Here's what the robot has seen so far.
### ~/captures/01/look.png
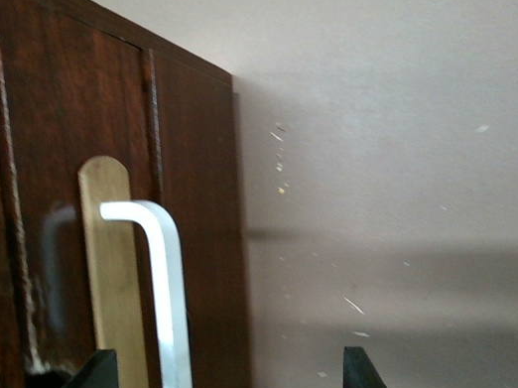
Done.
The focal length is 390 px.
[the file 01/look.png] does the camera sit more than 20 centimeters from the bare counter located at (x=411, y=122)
yes
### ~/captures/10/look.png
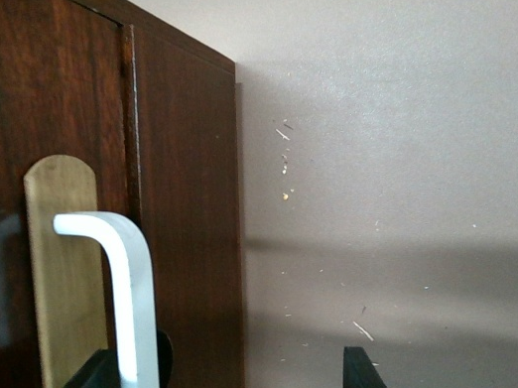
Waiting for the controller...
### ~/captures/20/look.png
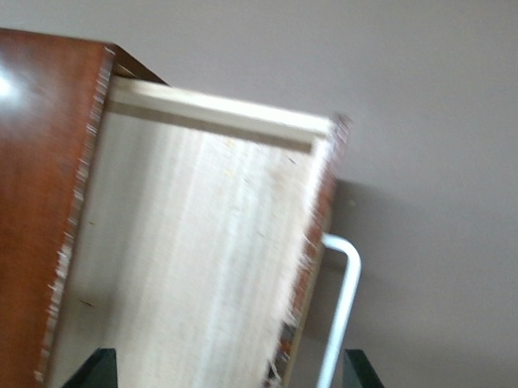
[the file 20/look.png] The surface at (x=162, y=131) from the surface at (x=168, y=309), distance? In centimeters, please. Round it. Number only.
16
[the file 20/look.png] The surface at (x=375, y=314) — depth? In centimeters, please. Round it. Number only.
41
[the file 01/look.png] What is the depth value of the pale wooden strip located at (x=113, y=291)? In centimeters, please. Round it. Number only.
17
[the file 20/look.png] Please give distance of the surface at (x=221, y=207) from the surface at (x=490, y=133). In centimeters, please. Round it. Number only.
29
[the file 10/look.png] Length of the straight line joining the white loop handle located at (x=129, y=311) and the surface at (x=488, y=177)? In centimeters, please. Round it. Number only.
20
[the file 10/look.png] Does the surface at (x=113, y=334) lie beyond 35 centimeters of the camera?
no
